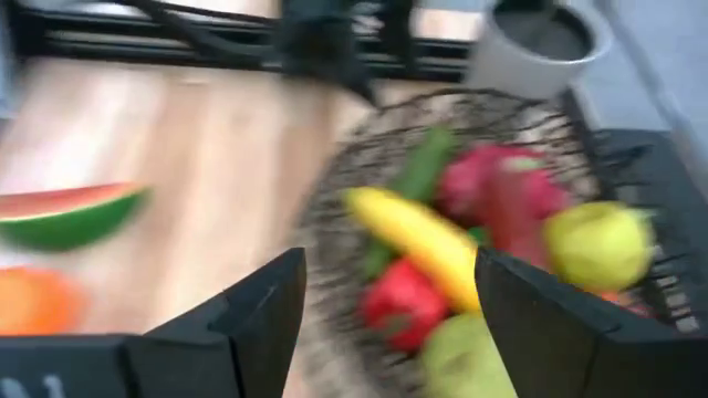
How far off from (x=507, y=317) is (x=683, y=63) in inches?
106.85

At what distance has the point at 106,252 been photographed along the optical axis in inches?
13.85

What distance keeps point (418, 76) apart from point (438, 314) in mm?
361

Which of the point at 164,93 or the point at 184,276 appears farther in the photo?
the point at 164,93

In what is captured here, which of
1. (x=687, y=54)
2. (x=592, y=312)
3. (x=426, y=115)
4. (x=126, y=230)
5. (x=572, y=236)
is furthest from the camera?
(x=687, y=54)

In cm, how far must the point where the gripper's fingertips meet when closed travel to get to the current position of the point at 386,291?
18.0

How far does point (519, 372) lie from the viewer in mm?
82

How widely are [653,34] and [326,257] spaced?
2.687 meters

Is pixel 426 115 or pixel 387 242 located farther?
pixel 426 115

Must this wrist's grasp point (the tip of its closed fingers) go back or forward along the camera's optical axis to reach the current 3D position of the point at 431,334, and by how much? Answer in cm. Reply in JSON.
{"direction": "forward", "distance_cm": 15.8}

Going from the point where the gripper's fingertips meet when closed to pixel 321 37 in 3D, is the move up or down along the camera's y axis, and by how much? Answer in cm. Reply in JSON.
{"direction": "up", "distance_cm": 14.9}

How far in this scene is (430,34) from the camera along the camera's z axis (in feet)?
1.811

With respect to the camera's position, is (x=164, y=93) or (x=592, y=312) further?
(x=164, y=93)

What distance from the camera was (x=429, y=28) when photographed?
0.560 metres

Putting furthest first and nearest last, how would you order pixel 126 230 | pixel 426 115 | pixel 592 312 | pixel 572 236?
pixel 426 115 > pixel 126 230 > pixel 572 236 > pixel 592 312

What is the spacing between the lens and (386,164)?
0.440 metres

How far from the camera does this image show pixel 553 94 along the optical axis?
0.400 m

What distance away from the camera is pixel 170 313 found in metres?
0.331

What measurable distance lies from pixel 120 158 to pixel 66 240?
111mm

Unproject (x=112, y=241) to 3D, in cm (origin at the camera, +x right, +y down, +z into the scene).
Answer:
(-24.5, 4.1, 35.8)

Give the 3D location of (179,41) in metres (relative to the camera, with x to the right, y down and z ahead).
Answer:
(-0.242, -0.219, 0.488)

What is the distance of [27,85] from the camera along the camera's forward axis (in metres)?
0.444

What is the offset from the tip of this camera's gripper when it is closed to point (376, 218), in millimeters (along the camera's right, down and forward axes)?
(7, -4, 191)

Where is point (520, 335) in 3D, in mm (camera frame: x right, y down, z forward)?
(37, 31, 81)

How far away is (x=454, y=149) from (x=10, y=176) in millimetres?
470

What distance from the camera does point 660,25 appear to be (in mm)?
2145

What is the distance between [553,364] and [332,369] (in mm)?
285
